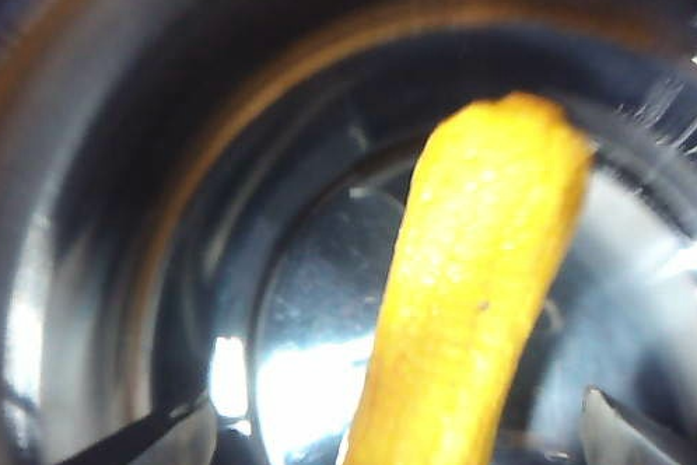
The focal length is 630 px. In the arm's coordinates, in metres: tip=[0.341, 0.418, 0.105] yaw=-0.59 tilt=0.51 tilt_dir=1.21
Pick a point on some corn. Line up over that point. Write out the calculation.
Corn: at (466, 353)
Where the gripper would land: (398, 403)
Error right in the picture: about 0.015 m
Error up in the picture: about 0.010 m
Picture right, in the arm's axes = (cos(yaw), sin(yaw)) = (cos(-0.59), sin(-0.59)) = (0.831, -0.556)
Picture up, in the arm's axes = (-sin(yaw), cos(yaw)) = (0.556, 0.831)
Move = error right * picture right + error up * picture up = 0.015 * (0.831, -0.556) + 0.010 * (0.556, 0.831) = (0.018, 0.000) m
Goal = tip + move = (0.341, 0.418) + (0.018, 0.000) = (0.359, 0.418) m
Distance to move = sqrt(0.018^2 + 0.000^2) = 0.018 m
Lined up already (within 0.02 m)? 0.018 < 0.02, so yes
